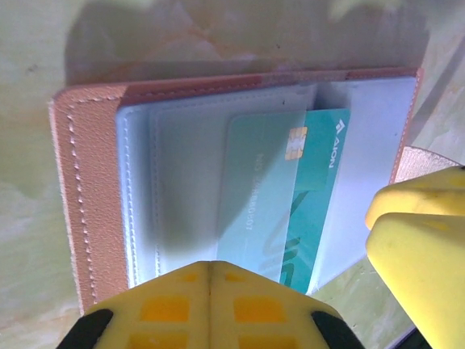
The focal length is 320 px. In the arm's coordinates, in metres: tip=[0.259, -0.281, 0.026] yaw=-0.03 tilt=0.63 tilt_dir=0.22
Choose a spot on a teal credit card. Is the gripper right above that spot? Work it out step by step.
Teal credit card: pixel (265, 143)
Going straight down, the gripper lands at: (204, 252)
Error right in the picture ≈ 0.022 m
Error up in the picture ≈ 0.032 m
Picture right, in the arm's axes = (cos(yaw), sin(yaw)) = (cos(-0.03), sin(-0.03)) = (1.000, -0.030)
Picture up, in the arm's axes = (-sin(yaw), cos(yaw)) = (0.030, 1.000)
Move = error right * picture right + error up * picture up = 0.022 * (1.000, -0.030) + 0.032 * (0.030, 1.000) = (0.023, 0.031) m
New position = tip + move = (0.259, -0.281) + (0.023, 0.031) = (0.282, -0.250) m
Distance to move = sqrt(0.023^2 + 0.031^2) = 0.039 m
Lined up (within 0.02 m)? 0.039 >= 0.02, so no
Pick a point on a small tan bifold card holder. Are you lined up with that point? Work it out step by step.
Small tan bifold card holder: pixel (379, 96)
Going straight down, the gripper lands at: (204, 252)
Error right in the picture ≈ 0.089 m
Error up in the picture ≈ 0.040 m
Picture right, in the arm's axes = (cos(yaw), sin(yaw)) = (cos(-0.03), sin(-0.03)) = (1.000, -0.030)
Picture up, in the arm's axes = (-sin(yaw), cos(yaw)) = (0.030, 1.000)
Move = error right * picture right + error up * picture up = 0.089 * (1.000, -0.030) + 0.040 * (0.030, 1.000) = (0.090, 0.037) m
New position = tip + move = (0.259, -0.281) + (0.090, 0.037) = (0.349, -0.244) m
Distance to move = sqrt(0.090^2 + 0.037^2) = 0.097 m
Lined up (within 0.02 m)? 0.097 >= 0.02, so no
